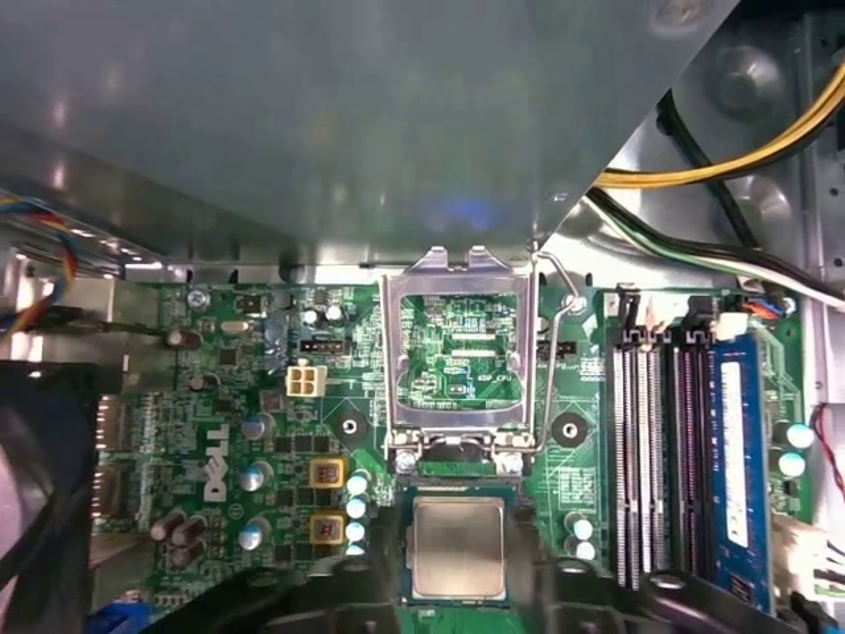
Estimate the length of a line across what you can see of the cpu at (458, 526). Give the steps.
Physical span ≈ 3.7 cm
Edges: (457, 603), (459, 486)
Apparent span = √((459 − 457)² + (603 − 486)²) = 117 px
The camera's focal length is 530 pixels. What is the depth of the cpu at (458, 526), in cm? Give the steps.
Depth = focal length × physical span ÷ apparent span = 530 × 3.7 ÷ 117 = 16.8 cm
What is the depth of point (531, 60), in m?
0.066
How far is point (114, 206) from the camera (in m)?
0.129
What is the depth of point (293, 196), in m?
0.120
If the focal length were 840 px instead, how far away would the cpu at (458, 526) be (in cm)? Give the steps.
Depth = focal length × physical span ÷ apparent span = 840 × 3.7 ÷ 117 = 26.6 cm
